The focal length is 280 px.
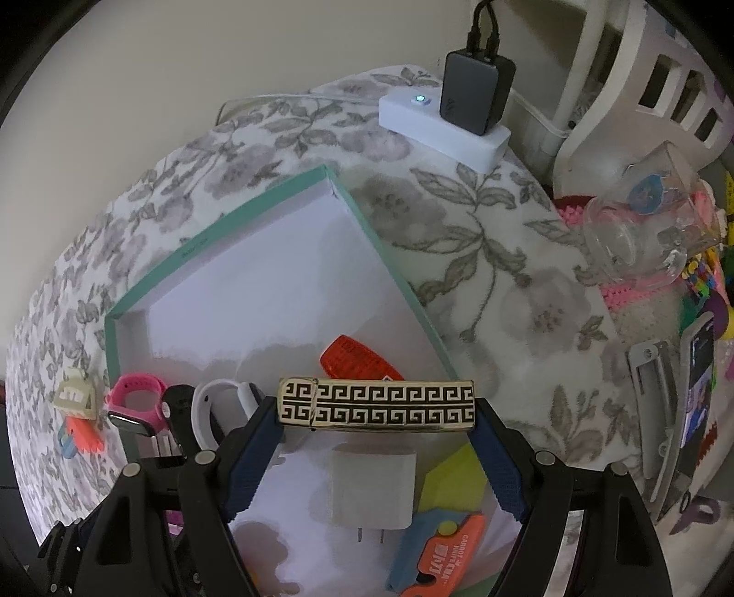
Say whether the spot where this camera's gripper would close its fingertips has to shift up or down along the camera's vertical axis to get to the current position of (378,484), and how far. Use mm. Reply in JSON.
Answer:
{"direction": "down", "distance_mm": 41}

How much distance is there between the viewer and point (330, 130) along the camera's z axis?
22.6 cm

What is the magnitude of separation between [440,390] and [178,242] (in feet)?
0.824

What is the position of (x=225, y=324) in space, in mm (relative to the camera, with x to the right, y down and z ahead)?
(-103, 1, 179)

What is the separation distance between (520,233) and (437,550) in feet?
0.700

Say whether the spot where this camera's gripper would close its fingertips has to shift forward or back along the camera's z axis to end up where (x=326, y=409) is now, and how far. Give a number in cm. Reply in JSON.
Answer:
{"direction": "back", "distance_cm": 2.4}

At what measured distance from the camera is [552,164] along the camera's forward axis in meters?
0.246

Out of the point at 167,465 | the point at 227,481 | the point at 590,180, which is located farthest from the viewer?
the point at 590,180

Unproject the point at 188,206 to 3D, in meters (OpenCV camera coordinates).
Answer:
(-0.182, -0.116, 0.220)

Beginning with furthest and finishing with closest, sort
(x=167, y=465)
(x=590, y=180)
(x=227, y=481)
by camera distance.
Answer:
1. (x=590, y=180)
2. (x=167, y=465)
3. (x=227, y=481)

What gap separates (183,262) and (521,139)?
38.8 cm

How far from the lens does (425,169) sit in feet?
0.664

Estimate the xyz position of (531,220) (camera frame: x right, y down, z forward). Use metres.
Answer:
(0.123, -0.079, 0.183)

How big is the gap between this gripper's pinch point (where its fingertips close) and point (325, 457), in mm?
55

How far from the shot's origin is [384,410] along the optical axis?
0.343 feet

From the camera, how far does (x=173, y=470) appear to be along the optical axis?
6.4 centimetres

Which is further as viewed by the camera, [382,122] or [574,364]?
[382,122]

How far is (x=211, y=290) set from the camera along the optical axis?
18.7 centimetres

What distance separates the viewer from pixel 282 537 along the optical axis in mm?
137

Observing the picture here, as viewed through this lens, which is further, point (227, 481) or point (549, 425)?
point (549, 425)

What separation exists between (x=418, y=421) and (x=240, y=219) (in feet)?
0.582

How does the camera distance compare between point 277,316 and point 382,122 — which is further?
point 382,122

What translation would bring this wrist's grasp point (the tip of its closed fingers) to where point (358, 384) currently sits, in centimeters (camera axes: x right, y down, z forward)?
(-0.7, -1.2, -1.9)

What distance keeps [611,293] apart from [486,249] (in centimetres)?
12.3

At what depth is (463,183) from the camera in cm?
19.6

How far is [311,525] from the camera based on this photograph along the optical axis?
0.139m

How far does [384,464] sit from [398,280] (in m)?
0.095
